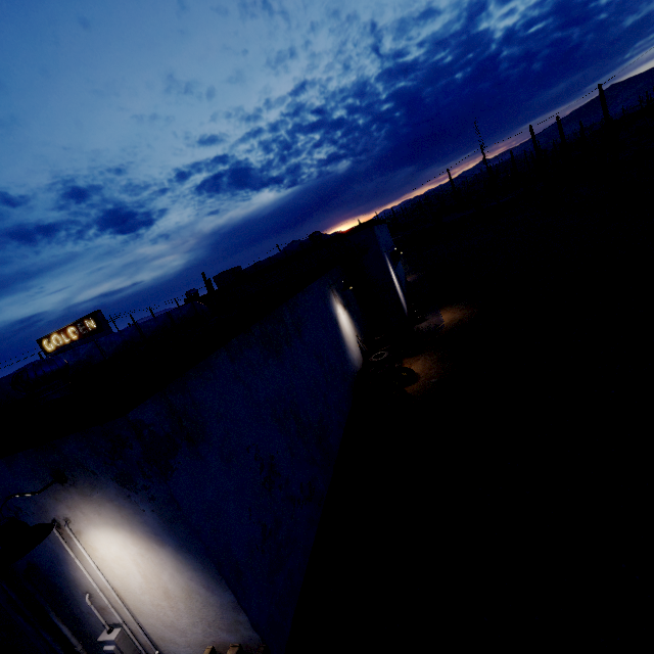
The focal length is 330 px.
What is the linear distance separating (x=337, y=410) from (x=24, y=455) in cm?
531

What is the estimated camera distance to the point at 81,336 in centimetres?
1973

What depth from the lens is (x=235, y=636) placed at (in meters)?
3.45

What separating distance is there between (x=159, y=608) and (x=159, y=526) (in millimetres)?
1254

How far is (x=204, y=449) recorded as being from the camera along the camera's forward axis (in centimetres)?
351

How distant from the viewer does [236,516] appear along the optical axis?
360 centimetres

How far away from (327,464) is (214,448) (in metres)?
2.97

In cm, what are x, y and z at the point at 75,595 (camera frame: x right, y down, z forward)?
(-299, 319, 389)

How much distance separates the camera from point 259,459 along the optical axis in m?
4.28

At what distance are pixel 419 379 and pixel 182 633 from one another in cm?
791

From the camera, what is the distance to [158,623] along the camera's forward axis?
145 inches

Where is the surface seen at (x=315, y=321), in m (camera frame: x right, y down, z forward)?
(-0.29, -0.14, 8.01)

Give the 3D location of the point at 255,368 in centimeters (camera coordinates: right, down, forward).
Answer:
(-107, 62, 493)

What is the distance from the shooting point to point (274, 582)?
12.4 ft

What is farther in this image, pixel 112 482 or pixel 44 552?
pixel 44 552

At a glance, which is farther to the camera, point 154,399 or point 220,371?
point 220,371

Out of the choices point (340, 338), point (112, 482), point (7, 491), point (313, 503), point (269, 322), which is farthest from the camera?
point (340, 338)

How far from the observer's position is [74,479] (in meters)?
3.23

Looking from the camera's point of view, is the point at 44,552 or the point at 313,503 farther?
the point at 313,503

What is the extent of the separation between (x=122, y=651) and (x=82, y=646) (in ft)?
2.30

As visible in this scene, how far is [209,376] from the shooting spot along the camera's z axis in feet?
13.0

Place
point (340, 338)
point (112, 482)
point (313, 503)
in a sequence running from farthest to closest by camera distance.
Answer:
point (340, 338)
point (313, 503)
point (112, 482)

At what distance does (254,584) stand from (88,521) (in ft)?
6.10
